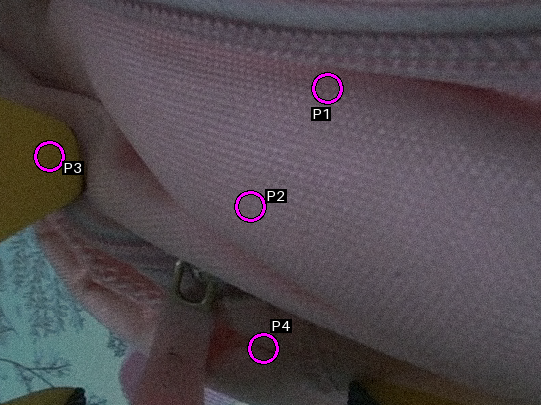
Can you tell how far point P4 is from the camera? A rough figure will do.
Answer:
The range from the camera to point P4 is 4 inches.
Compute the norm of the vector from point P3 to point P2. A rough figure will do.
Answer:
The straight-line distance between point P3 and point P2 is 2 inches.
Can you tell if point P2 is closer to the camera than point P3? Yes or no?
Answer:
Yes.
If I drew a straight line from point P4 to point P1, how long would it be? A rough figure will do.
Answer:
A string stretched from point P4 to point P1 would measure 2 inches.
